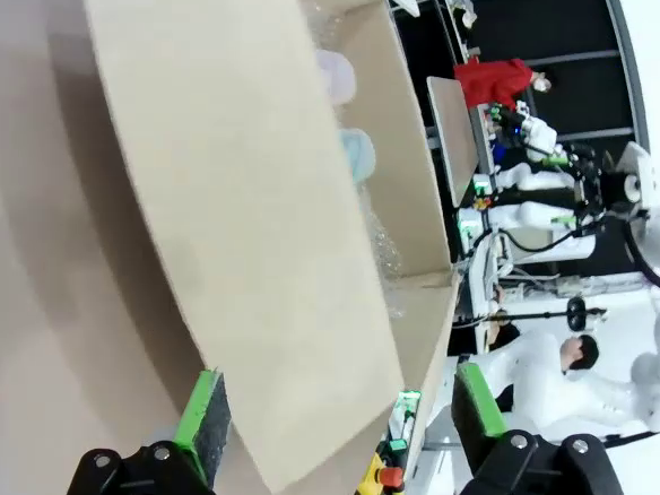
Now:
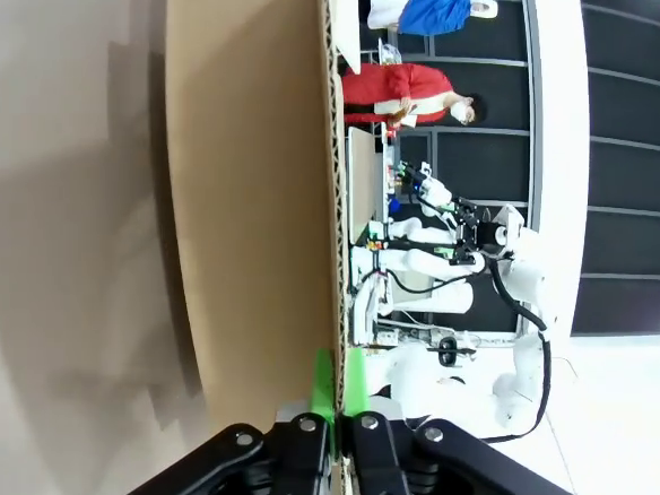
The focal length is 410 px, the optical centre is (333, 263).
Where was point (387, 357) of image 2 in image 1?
[507, 354]
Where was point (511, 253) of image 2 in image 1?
[646, 211]
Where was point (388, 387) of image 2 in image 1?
[510, 387]
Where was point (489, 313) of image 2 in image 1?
[615, 255]
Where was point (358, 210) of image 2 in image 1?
[458, 166]
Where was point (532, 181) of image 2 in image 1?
[634, 104]
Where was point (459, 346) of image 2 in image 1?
[588, 306]
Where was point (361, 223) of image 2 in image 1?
[463, 180]
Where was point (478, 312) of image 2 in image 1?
[603, 254]
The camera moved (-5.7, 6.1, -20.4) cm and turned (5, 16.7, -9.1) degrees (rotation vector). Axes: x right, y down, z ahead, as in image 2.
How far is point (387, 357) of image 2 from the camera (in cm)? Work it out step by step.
In image 1: (507, 354)
Lens distortion: too large to triangulate
Depth ≈ 110.8 cm
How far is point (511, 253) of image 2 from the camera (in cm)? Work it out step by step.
In image 1: (646, 211)
Lens distortion: too large to triangulate
Depth ≈ 88.4 cm
